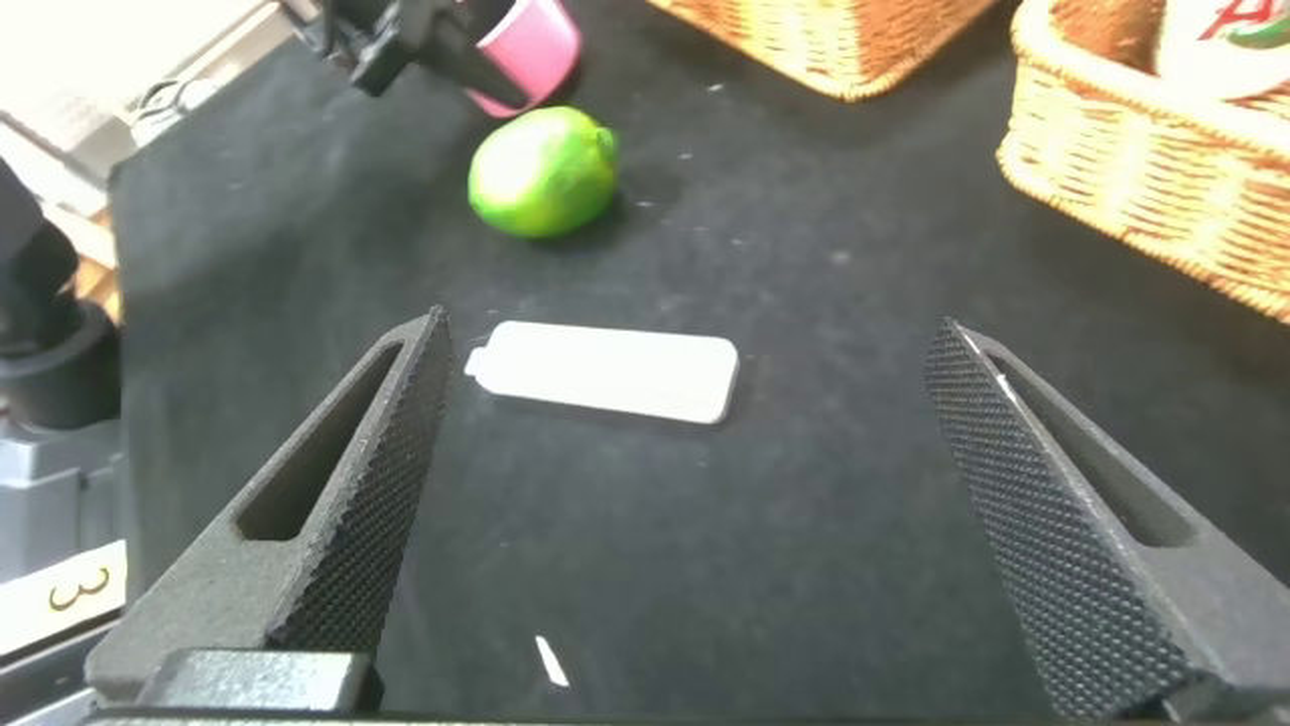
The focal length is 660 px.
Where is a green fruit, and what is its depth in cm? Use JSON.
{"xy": [545, 168], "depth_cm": 32.7}
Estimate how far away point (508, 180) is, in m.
0.333
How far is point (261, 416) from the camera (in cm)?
38.9
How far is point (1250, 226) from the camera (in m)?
0.208
